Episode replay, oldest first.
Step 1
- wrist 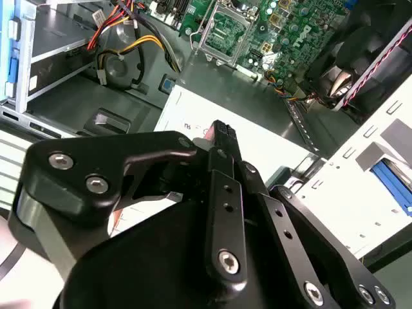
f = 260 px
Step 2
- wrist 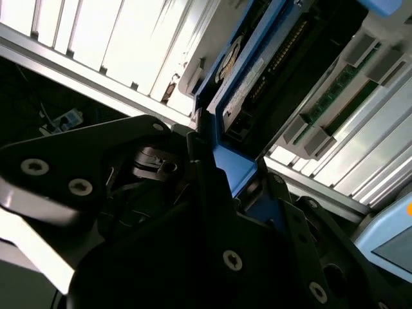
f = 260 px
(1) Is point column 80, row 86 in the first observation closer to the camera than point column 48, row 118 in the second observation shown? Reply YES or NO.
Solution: YES
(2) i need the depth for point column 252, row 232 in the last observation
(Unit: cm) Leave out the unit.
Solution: 8.5
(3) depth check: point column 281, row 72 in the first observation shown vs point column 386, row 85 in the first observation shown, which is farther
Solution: point column 281, row 72 in the first observation shown
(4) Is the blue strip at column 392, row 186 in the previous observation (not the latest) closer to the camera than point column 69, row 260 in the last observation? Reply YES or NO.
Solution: NO
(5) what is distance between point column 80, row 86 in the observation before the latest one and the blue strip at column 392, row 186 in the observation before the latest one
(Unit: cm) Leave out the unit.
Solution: 41.4
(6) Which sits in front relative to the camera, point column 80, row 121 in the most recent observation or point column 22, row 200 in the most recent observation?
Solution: point column 22, row 200 in the most recent observation
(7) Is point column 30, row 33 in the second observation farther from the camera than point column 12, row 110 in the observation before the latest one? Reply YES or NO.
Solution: YES
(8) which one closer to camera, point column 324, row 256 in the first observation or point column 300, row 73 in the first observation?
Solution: point column 324, row 256 in the first observation
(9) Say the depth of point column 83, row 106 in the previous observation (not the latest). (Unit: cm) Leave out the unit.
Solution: 28.3
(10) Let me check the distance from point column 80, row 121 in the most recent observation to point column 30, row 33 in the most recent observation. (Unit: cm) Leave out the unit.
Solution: 103.9
